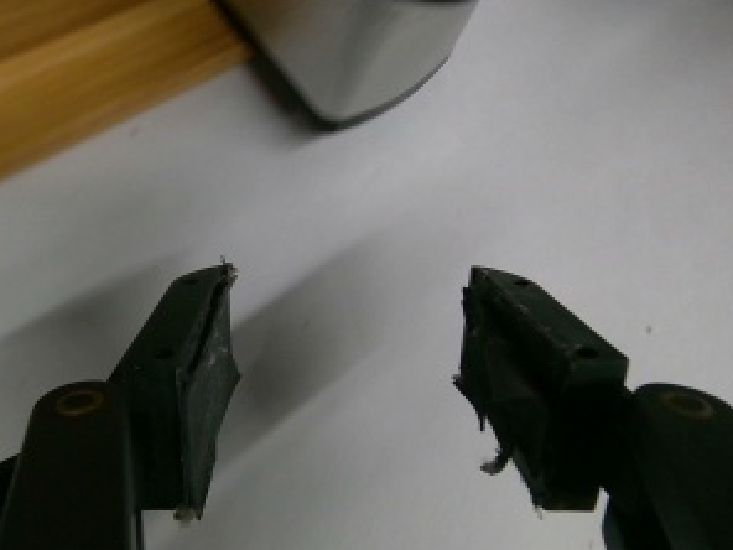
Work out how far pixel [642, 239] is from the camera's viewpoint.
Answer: ~7.3 in
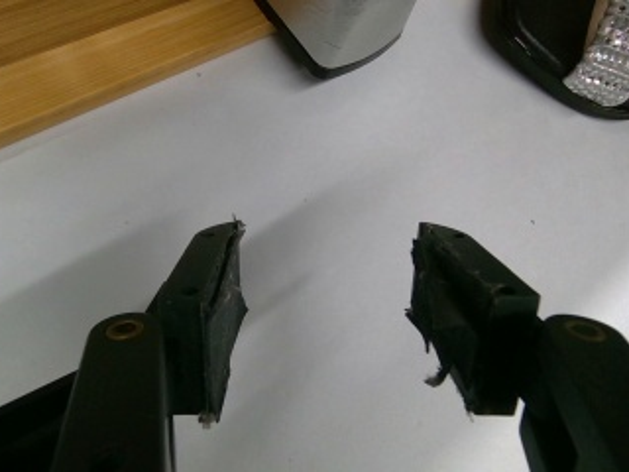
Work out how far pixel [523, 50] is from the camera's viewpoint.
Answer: ~8.3 in
